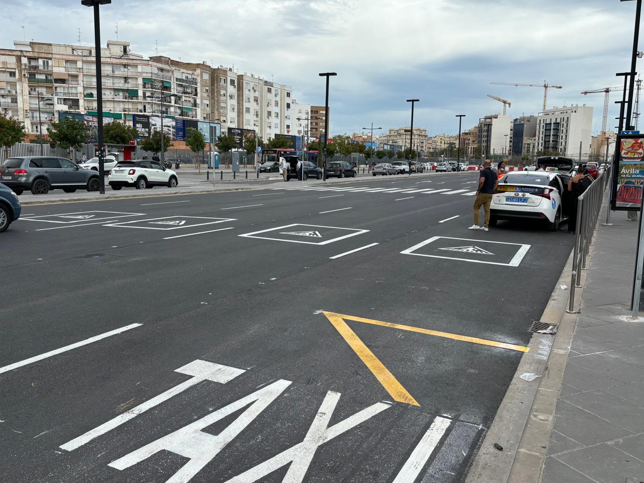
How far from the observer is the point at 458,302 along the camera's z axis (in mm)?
7499

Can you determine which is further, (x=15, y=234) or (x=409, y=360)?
(x=15, y=234)

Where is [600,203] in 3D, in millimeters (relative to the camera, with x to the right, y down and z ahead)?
(7628, -1030, 15980)

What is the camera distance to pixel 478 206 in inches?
605

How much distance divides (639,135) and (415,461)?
16.3 meters

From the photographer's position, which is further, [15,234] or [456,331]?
[15,234]

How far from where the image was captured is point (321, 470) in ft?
11.2

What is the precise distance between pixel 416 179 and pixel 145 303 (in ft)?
157

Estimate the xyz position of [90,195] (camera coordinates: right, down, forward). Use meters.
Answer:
(-10.02, -2.01, 24.29)

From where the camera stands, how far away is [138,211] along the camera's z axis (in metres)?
18.1

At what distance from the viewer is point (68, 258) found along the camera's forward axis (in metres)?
9.64

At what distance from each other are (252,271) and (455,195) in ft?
75.2

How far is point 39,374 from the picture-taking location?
466cm

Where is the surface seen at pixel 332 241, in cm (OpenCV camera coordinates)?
(22, -1, 1242)

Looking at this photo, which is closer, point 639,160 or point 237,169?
point 639,160

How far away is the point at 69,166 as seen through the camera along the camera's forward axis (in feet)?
85.2

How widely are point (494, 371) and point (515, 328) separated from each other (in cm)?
150

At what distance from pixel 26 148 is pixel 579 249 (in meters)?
50.0

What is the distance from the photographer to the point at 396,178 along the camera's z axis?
52752mm

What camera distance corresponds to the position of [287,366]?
5015mm

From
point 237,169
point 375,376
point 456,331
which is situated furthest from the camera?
point 237,169

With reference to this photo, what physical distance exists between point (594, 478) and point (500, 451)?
0.57 metres

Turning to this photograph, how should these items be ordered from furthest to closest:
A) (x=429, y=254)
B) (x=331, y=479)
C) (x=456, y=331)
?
(x=429, y=254) → (x=456, y=331) → (x=331, y=479)
